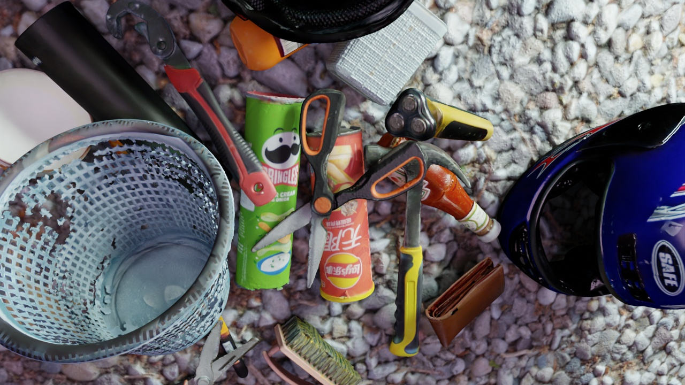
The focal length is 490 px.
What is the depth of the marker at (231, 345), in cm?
66.2
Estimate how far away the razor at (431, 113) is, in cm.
60.1
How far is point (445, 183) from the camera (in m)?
0.61
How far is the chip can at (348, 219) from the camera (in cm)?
61.7
